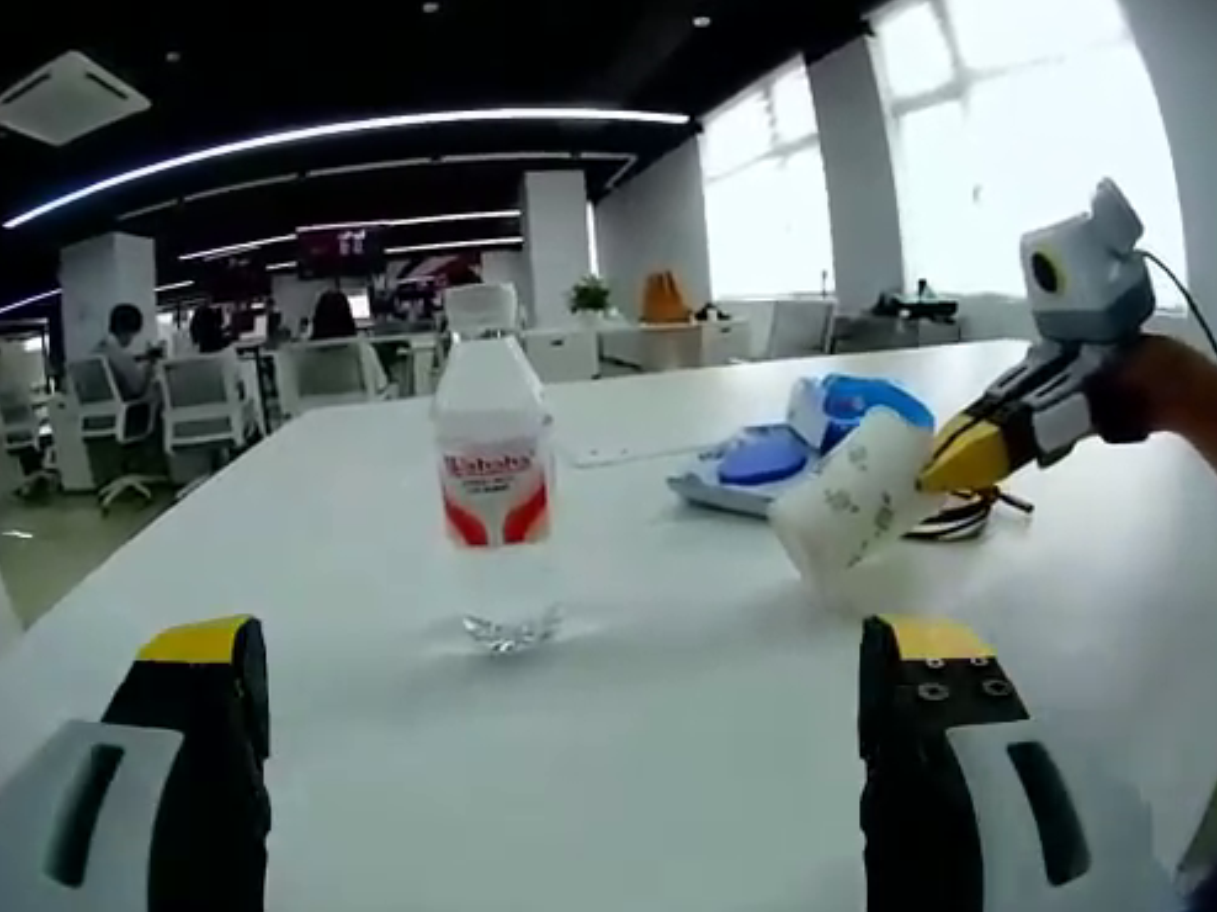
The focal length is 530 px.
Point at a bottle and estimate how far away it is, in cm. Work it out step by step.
Location: (489, 410)
Edge pixels: (441, 474), (554, 461)
Span in the image = √((554 - 441)² + (474 - 461)²) = 114 px
Real span ≈ 4.9 cm
Depth = focal length × real span / span in the image = 530 × 4.9 / 114 = 22.8 cm
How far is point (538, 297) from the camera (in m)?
5.441
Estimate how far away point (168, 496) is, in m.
2.573
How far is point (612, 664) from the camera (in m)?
0.226
